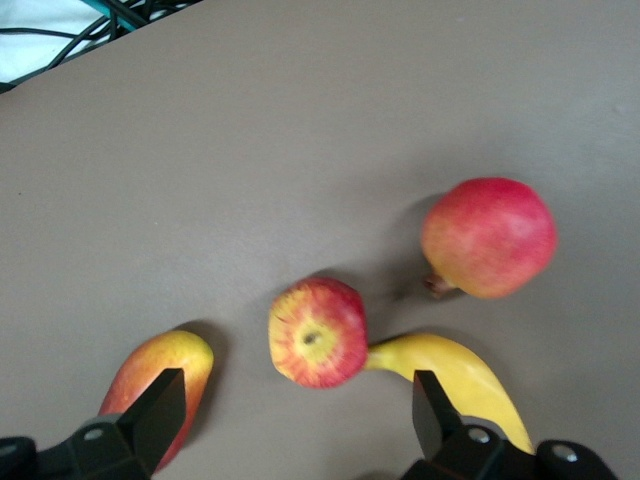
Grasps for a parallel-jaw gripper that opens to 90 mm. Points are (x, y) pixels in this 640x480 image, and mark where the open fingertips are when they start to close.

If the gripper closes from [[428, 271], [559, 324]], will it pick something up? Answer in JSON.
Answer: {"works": false, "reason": "slips"}

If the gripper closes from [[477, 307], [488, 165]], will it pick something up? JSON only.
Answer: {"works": true}

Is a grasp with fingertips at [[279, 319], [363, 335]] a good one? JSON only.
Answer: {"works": false, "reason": "too_narrow"}

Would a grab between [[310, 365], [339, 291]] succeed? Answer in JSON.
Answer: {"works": false, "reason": "too_narrow"}

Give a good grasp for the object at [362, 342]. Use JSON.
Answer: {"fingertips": [[260, 302], [383, 351]]}

